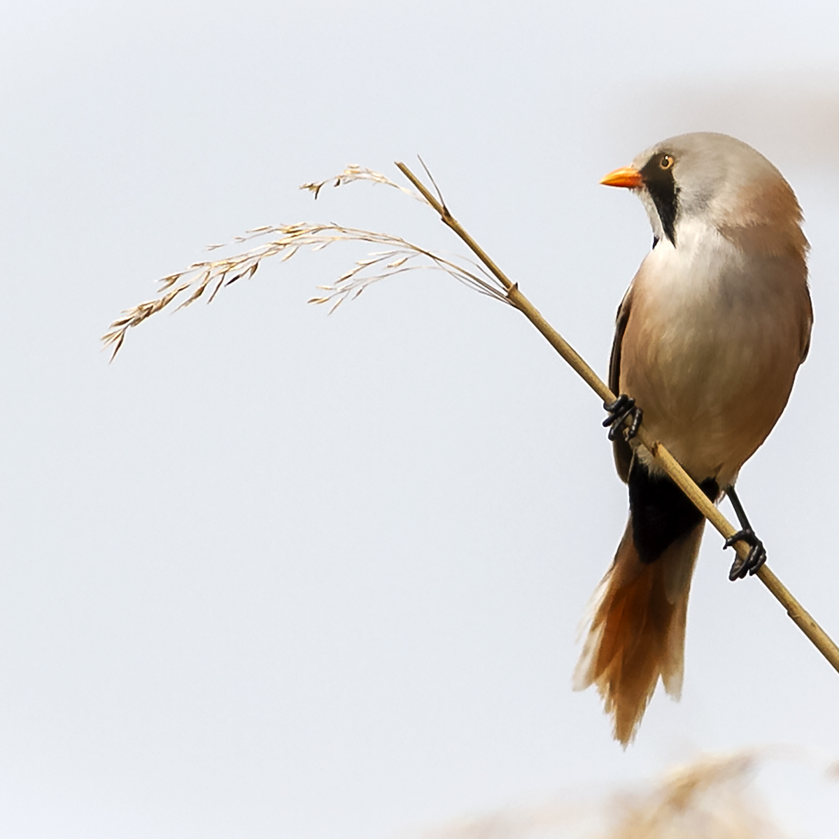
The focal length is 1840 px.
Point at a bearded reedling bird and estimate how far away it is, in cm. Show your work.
Location: (691, 390)
Edge pixels: (626, 744), (737, 144)
Apparent size = √((737 - 626)² + (744 - 144)²) = 610 px
Physical size ≈ 13.8 cm
Distance = focal length × physical size / apparent size = 1840 × 13.8 / 610 = 41.6 cm
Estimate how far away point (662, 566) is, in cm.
46.8
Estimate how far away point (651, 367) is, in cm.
41.7
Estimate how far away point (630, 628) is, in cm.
44.4
